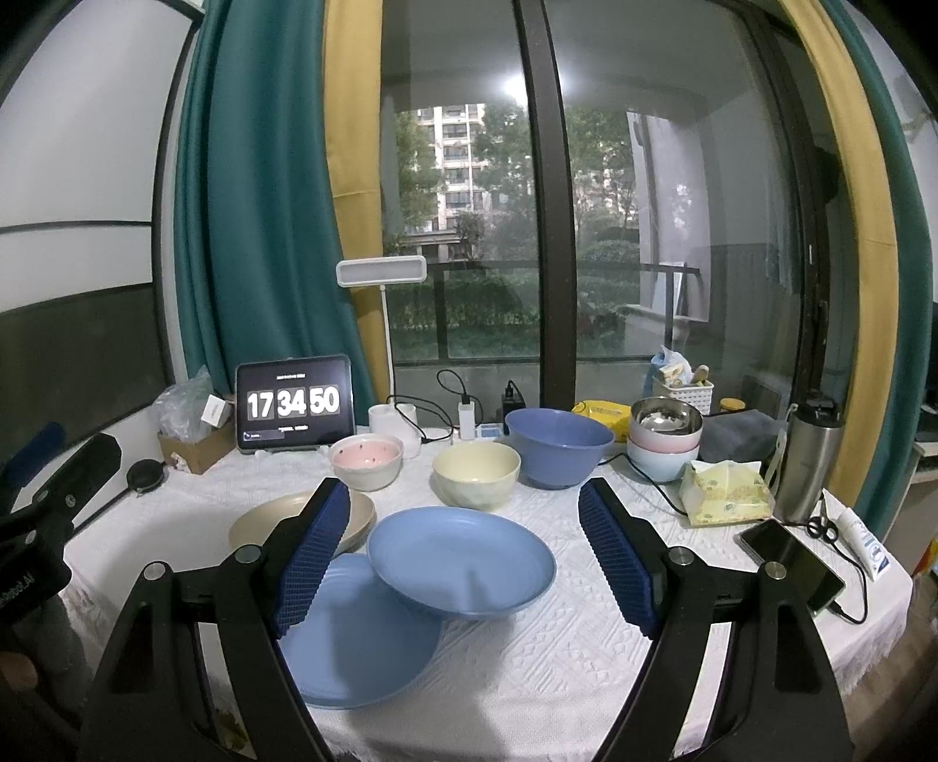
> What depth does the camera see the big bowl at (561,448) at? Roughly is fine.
446 mm.
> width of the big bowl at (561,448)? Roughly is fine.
131 mm.
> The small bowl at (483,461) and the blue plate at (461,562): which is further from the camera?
The small bowl.
